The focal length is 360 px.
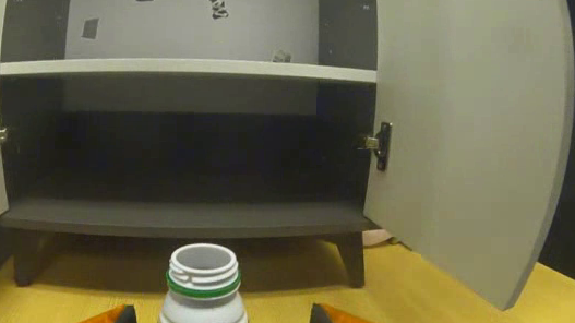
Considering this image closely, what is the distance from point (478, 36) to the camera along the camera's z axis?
0.241 meters

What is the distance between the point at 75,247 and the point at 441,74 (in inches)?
23.20

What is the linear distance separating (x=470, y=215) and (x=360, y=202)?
213mm

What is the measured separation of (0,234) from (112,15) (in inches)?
19.01

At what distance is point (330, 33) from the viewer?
59.1 cm

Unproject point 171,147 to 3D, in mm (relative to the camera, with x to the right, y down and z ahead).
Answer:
(-213, -28, 617)

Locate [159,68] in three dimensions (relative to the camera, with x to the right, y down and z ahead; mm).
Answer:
(-130, -110, 331)

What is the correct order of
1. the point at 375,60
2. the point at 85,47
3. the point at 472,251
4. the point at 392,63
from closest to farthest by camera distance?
the point at 472,251 < the point at 392,63 < the point at 375,60 < the point at 85,47

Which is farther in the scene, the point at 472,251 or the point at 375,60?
the point at 375,60

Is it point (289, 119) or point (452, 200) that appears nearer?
point (452, 200)

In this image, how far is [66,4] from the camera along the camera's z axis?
1.582 feet

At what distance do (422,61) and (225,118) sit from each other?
1.322ft

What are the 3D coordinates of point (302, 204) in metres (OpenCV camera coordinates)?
(0.022, 0.068, 0.484)

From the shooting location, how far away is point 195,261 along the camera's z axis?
0.650ft

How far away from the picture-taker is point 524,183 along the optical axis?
214mm

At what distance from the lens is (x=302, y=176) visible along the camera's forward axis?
60.6 centimetres

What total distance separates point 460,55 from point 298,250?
0.447 metres

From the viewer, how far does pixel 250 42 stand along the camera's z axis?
62.2cm

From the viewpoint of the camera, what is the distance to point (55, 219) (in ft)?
1.154

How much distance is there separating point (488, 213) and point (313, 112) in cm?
47.5

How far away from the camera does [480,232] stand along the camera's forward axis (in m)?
0.256

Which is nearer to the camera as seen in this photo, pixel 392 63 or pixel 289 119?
pixel 392 63

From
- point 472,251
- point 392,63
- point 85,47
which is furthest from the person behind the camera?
point 85,47
